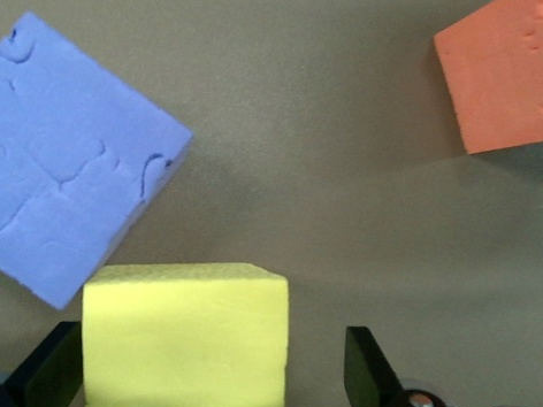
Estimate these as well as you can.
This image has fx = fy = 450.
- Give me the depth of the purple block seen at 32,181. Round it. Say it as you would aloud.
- eleven centimetres
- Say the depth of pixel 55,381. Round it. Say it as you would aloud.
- thirteen centimetres
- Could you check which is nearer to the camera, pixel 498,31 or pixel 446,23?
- pixel 498,31
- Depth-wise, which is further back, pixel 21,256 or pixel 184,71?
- pixel 184,71
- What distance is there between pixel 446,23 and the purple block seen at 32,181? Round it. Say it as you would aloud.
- twenty-one centimetres
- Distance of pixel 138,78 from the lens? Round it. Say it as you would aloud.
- eighteen centimetres
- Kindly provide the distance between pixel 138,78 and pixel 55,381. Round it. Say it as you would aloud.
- twelve centimetres
